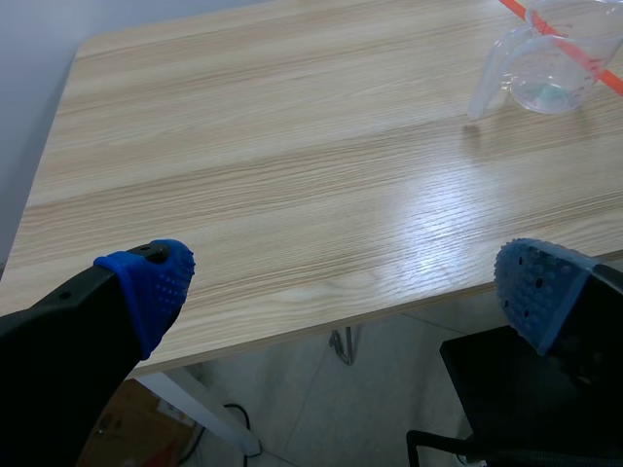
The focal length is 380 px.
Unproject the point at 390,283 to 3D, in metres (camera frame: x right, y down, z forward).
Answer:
(0.061, 0.034, 0.308)

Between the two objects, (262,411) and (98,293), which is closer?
(98,293)

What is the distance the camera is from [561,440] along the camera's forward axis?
431 mm

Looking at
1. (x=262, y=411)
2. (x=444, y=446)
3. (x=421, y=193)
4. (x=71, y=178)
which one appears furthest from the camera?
(x=262, y=411)

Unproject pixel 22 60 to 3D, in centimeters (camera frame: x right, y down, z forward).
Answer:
(-42.1, -26.0, 54.5)

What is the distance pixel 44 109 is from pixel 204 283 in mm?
488

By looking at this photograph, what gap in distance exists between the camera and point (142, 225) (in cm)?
36.9

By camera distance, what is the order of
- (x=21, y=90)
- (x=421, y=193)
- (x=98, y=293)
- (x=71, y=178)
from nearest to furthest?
(x=98, y=293) → (x=421, y=193) → (x=71, y=178) → (x=21, y=90)

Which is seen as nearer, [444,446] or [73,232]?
[73,232]

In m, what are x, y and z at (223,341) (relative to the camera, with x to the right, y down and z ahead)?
(-0.070, 0.077, 0.291)

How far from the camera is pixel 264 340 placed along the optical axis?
29.2cm

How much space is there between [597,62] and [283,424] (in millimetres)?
987

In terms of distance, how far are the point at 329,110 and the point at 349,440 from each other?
84.7 centimetres

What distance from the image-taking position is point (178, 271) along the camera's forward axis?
0.346 feet

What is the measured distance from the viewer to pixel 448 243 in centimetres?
32.5

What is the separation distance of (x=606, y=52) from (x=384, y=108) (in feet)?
0.70

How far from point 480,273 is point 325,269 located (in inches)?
4.91

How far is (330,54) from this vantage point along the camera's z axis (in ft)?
1.71

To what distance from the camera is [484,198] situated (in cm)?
35.0

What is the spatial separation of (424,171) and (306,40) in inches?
12.11

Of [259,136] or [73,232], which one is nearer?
[73,232]

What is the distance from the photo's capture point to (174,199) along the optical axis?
38.5 centimetres

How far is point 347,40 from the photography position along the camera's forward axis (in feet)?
1.77
